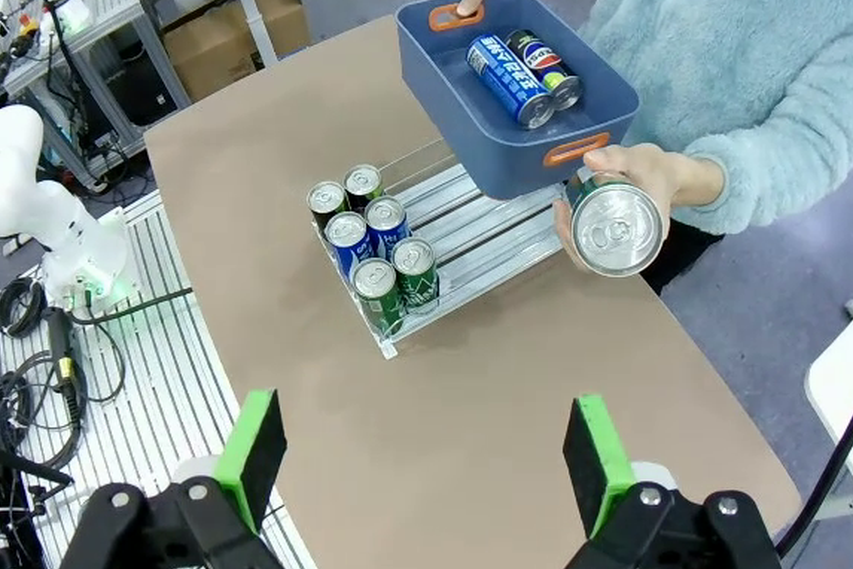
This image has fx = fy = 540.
> Split the photo with one vertical cut so the ninth blue can at (508, 78) and the green can at (375, 279) land in different parts: is the green can at (375, 279) in the right or left part?
left
> Suppose the green can at (375, 279) is centered in the frame; which way should the camera turn to center the ninth blue can at (508, 78) instead, right or left?
right
